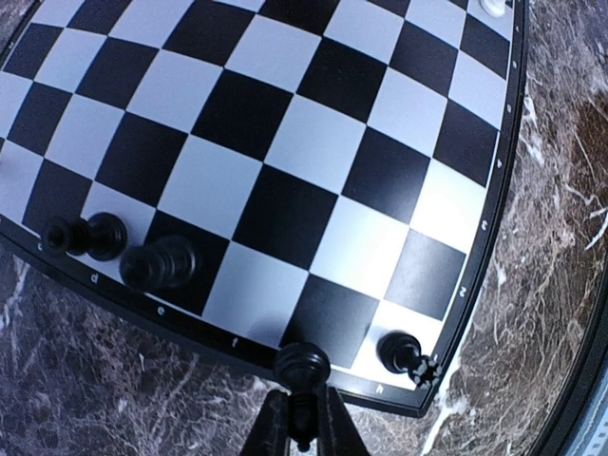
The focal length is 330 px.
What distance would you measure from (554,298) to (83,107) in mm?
270

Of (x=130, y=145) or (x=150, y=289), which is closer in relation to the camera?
(x=150, y=289)

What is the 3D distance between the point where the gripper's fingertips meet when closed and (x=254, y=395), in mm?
52

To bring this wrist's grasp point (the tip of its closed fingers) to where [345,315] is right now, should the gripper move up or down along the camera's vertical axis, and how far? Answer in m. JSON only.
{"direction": "up", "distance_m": 0.020}

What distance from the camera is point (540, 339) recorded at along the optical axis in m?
0.150

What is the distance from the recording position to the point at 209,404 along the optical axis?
13.3 cm

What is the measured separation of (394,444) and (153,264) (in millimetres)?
150

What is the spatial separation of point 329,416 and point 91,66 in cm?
16.3

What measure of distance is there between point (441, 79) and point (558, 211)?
0.112 m

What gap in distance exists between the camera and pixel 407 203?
0.415 feet

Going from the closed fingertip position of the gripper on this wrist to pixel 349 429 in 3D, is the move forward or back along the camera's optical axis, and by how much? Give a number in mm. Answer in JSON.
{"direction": "back", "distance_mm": 26}

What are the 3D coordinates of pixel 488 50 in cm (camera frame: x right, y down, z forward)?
(10.3, -9.5, 13.5)

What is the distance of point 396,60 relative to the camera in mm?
128

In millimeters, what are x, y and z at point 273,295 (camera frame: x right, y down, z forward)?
(-8, 25, 120)

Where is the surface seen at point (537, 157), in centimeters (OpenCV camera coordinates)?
(14.3, -4.2, 15.3)

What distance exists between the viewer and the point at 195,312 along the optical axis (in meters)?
0.117

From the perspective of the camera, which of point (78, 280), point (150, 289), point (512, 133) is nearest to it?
point (150, 289)

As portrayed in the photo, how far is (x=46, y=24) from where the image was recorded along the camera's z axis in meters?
0.113

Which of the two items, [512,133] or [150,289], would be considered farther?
[512,133]

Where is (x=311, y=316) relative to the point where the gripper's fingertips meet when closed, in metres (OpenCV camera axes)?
(0.003, -0.021, 0.029)

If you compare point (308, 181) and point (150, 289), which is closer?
point (150, 289)

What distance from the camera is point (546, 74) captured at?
157 mm

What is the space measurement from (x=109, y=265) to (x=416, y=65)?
0.157m

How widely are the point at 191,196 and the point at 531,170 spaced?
7.08 inches

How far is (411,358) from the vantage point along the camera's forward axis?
0.357 ft

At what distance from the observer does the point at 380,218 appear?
0.125 meters

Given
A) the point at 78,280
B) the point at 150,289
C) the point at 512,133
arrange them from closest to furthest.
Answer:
the point at 150,289, the point at 78,280, the point at 512,133
